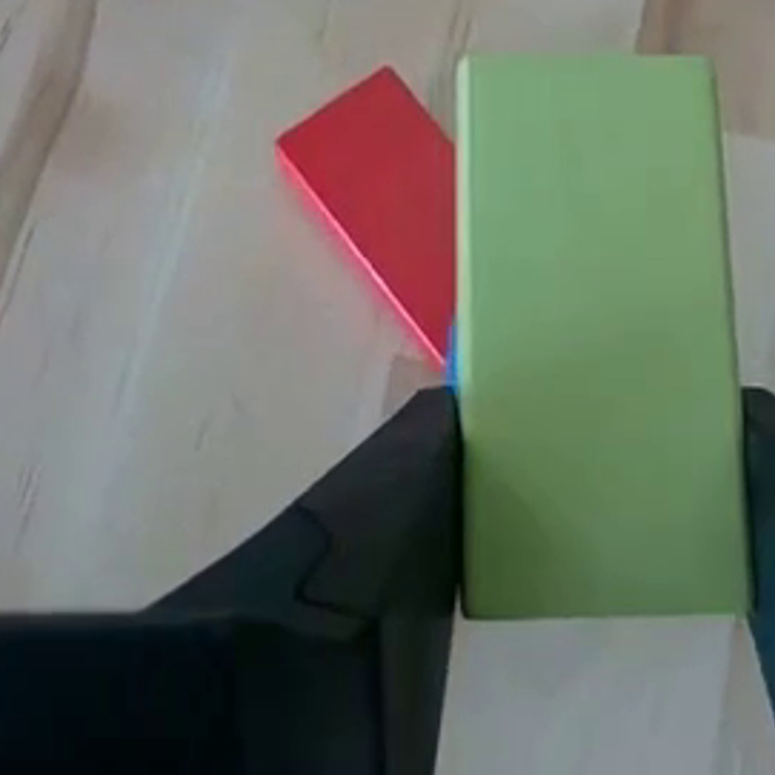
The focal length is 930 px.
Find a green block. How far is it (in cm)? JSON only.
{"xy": [601, 413], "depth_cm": 9.6}
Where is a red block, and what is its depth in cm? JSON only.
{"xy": [367, 155], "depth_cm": 19.5}
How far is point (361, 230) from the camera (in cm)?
19.1
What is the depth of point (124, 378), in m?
0.193
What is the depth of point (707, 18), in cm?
22.8
